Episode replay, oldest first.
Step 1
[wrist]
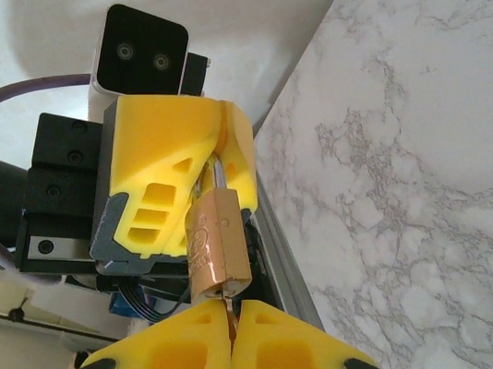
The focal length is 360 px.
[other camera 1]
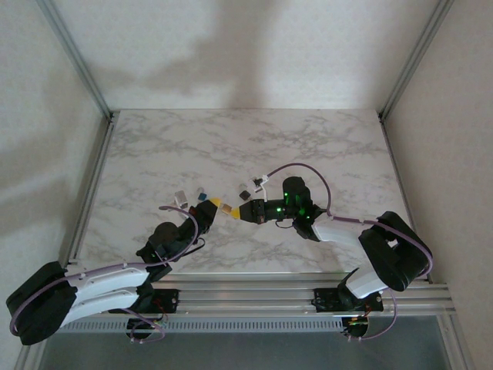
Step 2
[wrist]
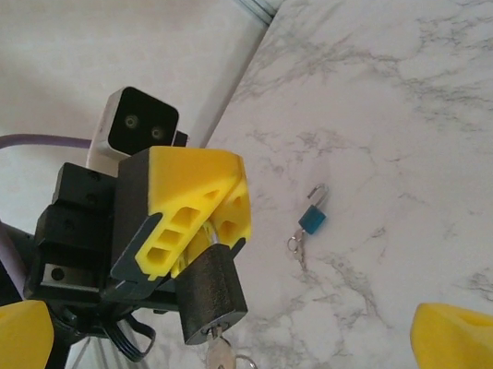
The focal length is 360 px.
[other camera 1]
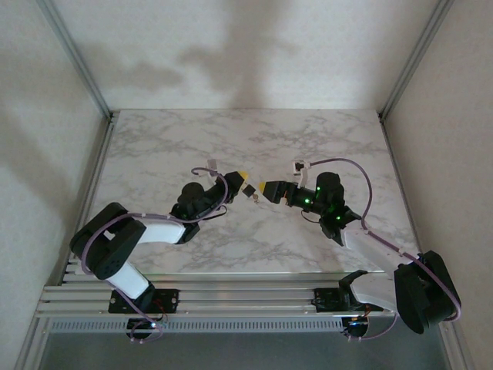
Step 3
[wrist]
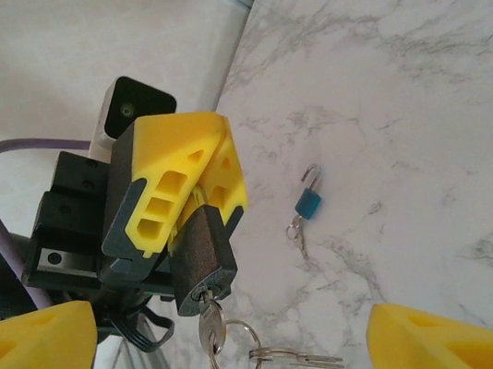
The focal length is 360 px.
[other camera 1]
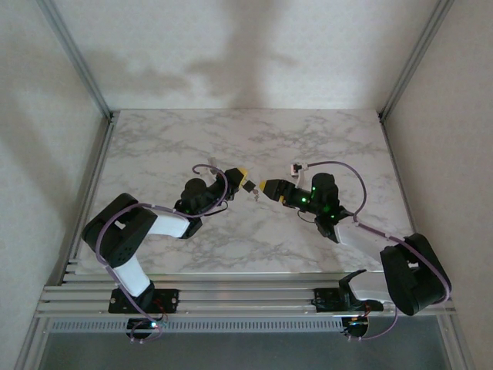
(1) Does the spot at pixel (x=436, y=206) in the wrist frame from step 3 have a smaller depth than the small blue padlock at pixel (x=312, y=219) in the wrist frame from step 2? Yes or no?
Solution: Yes
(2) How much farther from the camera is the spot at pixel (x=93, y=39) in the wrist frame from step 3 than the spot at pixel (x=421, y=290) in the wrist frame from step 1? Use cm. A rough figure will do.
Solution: 43 cm
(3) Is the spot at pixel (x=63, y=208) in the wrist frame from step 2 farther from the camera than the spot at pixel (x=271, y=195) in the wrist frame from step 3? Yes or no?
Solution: No
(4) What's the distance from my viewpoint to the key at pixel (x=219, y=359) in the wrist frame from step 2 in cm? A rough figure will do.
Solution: 13 cm
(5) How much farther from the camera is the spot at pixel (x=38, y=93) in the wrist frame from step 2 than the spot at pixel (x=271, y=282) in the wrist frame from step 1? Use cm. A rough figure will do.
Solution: 22 cm
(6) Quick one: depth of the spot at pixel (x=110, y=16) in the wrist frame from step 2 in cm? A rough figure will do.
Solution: 67 cm
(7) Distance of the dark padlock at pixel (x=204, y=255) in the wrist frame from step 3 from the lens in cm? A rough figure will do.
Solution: 12 cm
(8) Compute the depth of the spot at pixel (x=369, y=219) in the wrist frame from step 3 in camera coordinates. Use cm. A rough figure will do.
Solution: 29 cm
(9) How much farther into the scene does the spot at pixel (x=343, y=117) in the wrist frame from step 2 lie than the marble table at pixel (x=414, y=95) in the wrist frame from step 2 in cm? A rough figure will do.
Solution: 7 cm
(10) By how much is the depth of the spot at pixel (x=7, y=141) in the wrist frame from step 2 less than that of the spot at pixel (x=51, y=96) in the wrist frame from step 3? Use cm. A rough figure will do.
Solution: 43 cm
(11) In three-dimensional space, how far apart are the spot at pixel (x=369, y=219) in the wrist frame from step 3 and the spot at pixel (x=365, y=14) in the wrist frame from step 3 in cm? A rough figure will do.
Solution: 23 cm
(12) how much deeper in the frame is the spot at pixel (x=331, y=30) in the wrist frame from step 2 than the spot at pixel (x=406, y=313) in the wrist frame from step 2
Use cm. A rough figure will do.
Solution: 28 cm
